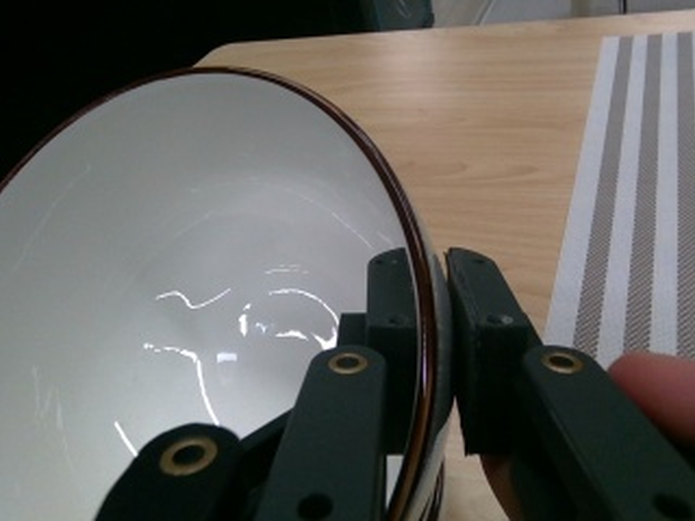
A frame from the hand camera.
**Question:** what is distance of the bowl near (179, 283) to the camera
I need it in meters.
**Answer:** 0.199 m

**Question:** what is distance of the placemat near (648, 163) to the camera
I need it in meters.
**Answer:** 0.292 m

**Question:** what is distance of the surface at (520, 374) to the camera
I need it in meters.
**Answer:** 0.071 m

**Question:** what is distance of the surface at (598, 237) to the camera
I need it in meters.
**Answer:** 0.264 m

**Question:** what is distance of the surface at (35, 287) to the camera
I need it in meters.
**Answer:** 0.188 m

